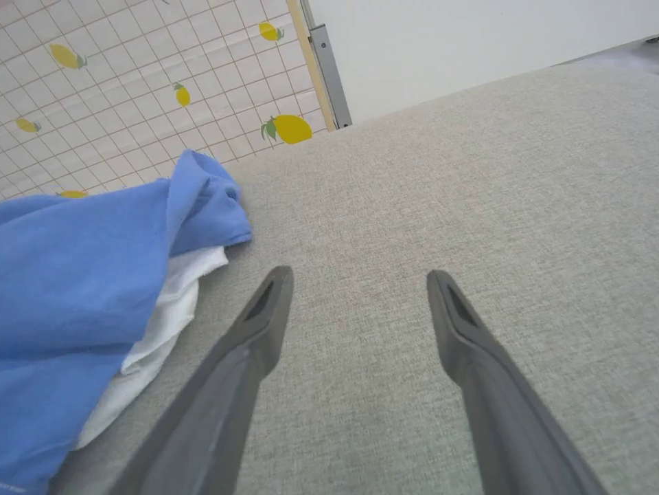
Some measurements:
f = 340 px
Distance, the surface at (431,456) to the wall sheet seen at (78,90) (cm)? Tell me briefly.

Approximately 95.3 cm.

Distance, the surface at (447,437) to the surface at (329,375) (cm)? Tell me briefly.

Approximately 5.2 cm.

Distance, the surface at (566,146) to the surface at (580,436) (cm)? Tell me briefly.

Approximately 19.5 cm.

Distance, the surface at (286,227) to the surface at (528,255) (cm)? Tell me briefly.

Approximately 14.6 cm.

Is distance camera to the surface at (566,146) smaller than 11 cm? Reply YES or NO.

NO.

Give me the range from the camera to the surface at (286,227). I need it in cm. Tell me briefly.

Close to 23.1 cm.

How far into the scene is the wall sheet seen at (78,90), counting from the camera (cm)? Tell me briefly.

Somewhere near 74.5 cm.

